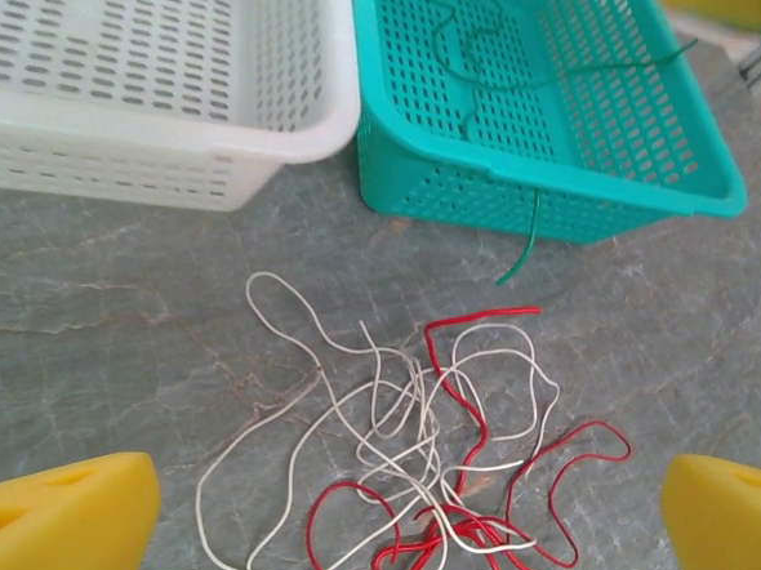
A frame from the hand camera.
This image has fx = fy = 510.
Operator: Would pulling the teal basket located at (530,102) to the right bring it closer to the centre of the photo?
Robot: no
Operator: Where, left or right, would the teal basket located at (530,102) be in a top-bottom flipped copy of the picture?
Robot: right
